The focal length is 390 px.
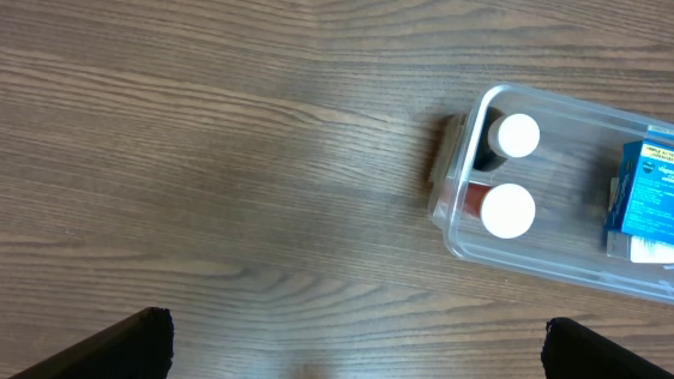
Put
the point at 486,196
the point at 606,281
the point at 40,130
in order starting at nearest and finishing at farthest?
the point at 486,196, the point at 606,281, the point at 40,130

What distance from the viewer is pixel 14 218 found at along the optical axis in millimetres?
363

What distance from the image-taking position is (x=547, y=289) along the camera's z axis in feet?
1.277

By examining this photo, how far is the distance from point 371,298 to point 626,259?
0.895 feet

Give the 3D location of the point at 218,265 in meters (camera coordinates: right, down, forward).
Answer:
(-0.111, 0.072, 0.373)

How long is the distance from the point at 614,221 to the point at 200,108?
0.391 meters

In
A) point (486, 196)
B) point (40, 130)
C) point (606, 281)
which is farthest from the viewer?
point (40, 130)

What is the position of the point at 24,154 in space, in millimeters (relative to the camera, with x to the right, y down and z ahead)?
(-278, -32, 359)

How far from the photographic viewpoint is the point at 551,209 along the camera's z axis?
382mm

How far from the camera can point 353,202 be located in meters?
0.374

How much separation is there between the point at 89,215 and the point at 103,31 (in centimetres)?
16.5

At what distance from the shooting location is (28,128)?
1.173ft

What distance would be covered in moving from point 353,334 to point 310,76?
0.827 feet

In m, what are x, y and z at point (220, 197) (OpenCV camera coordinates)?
(-0.108, 0.007, 0.368)

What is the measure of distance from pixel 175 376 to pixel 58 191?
0.668 feet

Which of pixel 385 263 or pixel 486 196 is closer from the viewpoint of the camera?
pixel 486 196

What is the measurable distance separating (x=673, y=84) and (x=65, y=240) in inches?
24.08

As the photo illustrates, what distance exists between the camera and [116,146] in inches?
14.23

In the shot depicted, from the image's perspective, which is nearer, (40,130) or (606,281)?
(606,281)

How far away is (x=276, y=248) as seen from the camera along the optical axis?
1.229 ft

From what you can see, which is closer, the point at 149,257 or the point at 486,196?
the point at 486,196

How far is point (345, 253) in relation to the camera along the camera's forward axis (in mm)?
378

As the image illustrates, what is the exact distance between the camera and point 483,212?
23.8 centimetres
